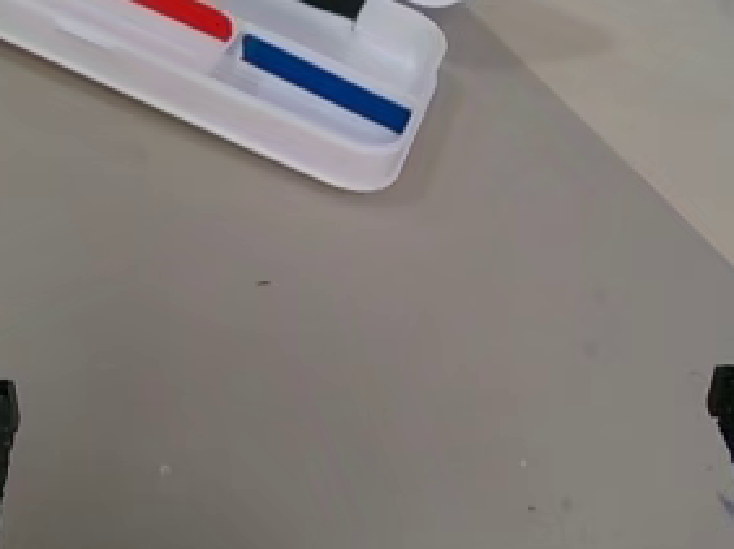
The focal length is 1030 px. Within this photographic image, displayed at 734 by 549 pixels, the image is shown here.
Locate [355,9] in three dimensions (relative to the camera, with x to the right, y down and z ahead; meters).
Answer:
(-0.004, -0.089, 0.349)

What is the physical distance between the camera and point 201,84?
281 mm

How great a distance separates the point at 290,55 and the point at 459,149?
0.223 ft

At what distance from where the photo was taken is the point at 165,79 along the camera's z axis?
0.282 m

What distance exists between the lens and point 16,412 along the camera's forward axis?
102 millimetres

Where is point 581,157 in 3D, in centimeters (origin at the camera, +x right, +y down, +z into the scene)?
(7.4, -4.1, 36.9)

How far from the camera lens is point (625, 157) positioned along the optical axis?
37.9 cm

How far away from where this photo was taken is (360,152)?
29.1cm

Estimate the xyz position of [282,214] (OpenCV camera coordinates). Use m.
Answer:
(-0.024, -0.017, 0.293)

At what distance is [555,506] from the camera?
245 mm

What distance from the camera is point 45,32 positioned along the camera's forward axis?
28.9cm

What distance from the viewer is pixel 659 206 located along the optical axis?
36.3cm

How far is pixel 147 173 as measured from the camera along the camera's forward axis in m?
0.286
